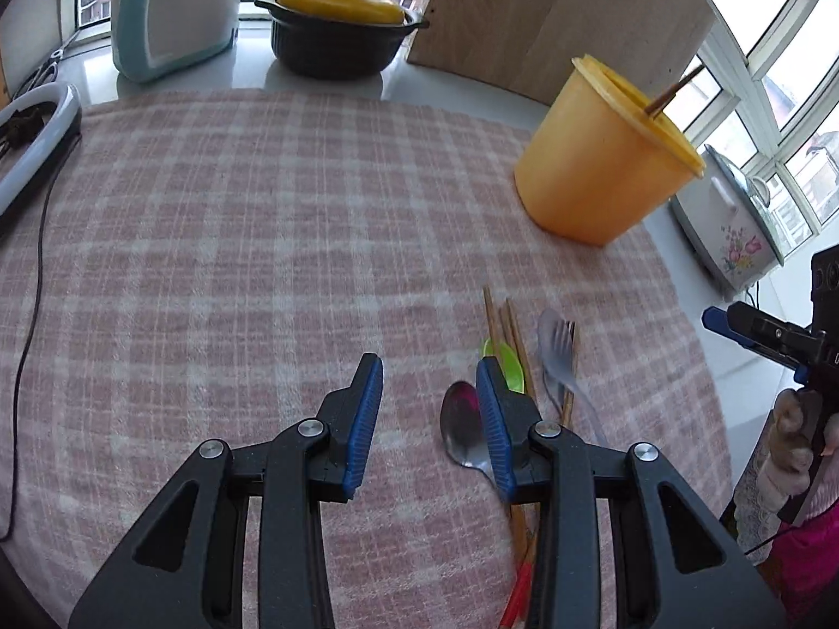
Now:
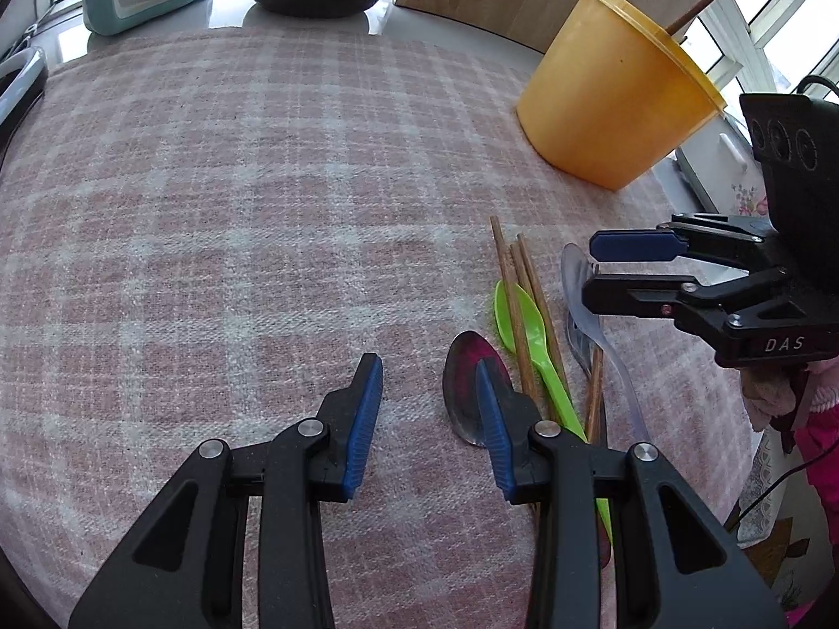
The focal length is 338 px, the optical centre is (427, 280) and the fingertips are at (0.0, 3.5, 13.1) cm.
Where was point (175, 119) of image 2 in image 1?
[217, 188]
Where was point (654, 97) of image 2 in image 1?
[634, 169]
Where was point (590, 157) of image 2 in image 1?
[577, 220]
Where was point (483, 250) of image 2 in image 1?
[476, 312]
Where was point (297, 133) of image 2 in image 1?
[325, 209]
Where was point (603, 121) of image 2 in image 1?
[587, 192]
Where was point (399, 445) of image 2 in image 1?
[406, 463]
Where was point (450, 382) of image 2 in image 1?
[446, 416]
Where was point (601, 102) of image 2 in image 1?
[584, 176]
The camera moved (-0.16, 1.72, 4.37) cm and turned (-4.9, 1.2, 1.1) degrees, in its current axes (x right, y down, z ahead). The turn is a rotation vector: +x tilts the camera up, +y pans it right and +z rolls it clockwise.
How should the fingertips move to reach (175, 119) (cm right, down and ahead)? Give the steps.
In image 1: (217, 188)
Lens distortion: too large to triangulate
Depth by eye: about 13.4 cm
Right of the camera: about -14.3 cm
Down from the camera: about -9.1 cm
Offset = (right, down, depth) - fingertips = (-14.3, -9.1, 13.4) - (0.0, 3.5, 13.1) = (-14.3, -12.6, 0.3) cm
Between the fingers? no
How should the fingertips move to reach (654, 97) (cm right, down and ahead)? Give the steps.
In image 1: (634, 169)
Lens distortion: too large to triangulate
Depth by eye: about 15.8 cm
Right of the camera: about 14.8 cm
Down from the camera: about -12.0 cm
Offset = (right, down, depth) - fingertips = (14.8, -12.0, 15.8) - (0.0, 3.5, 13.1) = (14.8, -15.5, 2.7) cm
Between the fingers? no
